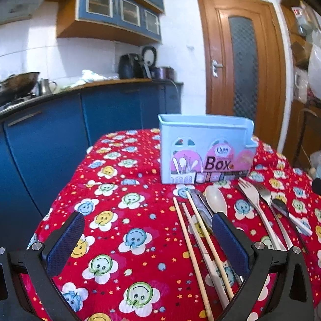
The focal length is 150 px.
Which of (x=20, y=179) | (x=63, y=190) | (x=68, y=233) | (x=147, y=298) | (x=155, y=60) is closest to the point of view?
(x=68, y=233)

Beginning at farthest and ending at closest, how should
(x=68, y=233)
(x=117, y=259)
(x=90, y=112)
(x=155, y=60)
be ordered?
(x=155, y=60), (x=90, y=112), (x=117, y=259), (x=68, y=233)

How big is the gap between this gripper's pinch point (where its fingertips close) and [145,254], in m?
0.065

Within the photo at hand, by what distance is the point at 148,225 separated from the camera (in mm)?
182

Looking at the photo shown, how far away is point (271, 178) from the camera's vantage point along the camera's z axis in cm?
25.6

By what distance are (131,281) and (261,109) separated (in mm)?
1659

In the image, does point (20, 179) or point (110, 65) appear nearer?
point (20, 179)

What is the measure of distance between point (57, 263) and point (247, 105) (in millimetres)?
1671

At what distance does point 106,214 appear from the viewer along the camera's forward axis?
0.647ft

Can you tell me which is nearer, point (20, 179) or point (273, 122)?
point (20, 179)

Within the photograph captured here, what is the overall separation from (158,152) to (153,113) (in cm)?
87.6

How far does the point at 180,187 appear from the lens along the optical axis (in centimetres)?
25.4

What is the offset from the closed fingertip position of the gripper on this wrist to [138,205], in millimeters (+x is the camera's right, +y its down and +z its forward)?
(-22, 24, 87)

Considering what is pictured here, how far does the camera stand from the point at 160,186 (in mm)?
259

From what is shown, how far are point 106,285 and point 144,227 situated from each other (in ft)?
0.290

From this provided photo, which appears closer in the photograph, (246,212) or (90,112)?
(246,212)

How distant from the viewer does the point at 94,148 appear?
413 mm

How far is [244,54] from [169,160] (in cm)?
155.6

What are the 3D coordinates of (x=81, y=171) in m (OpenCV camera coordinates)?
(-0.176, 0.022, 0.306)

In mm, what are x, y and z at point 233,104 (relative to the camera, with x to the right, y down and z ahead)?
(746, -578, 1353)

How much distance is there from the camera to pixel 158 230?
177 mm

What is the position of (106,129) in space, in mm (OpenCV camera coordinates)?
(-293, -171, 789)

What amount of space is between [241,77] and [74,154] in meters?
1.545

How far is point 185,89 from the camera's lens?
5.067 feet

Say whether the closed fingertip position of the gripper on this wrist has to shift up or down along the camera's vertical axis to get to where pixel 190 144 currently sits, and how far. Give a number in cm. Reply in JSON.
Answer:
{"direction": "up", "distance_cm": 6.7}

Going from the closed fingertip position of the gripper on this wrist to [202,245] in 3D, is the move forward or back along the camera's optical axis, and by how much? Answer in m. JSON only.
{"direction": "forward", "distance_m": 0.022}

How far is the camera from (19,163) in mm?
393
